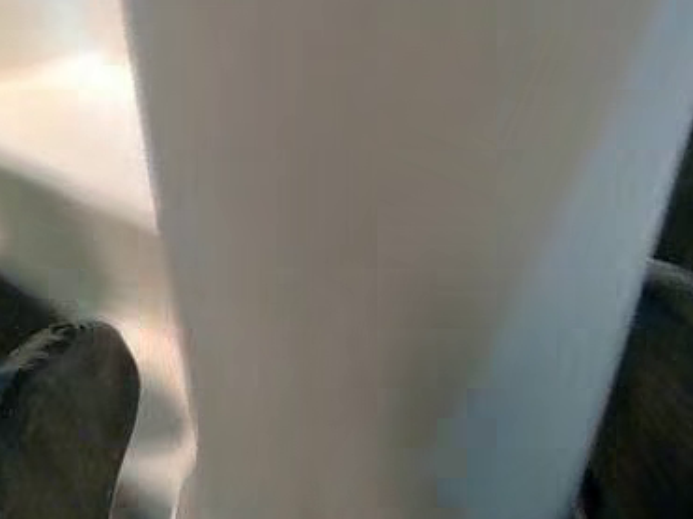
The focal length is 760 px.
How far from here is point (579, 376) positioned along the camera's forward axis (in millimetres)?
67

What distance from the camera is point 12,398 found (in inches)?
2.70

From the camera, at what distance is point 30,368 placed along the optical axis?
2.92 inches

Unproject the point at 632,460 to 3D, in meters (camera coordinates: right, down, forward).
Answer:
(0.023, 0.017, 0.067)

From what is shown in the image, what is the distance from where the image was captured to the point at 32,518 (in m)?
0.063

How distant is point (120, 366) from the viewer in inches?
3.53

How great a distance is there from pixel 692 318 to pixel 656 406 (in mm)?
11

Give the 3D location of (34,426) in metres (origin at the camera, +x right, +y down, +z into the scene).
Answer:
(-0.029, 0.016, 0.069)

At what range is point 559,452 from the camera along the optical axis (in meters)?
0.068

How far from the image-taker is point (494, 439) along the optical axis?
6.3 centimetres

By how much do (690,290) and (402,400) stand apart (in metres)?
0.036

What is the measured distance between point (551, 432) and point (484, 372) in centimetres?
1.0

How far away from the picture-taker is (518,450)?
65 millimetres

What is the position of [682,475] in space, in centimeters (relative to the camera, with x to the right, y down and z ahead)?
(2.7, 1.7, 6.5)

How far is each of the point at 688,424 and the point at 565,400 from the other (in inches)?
0.40

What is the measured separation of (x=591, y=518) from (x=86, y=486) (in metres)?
0.048

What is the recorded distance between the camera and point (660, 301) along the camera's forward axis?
78mm
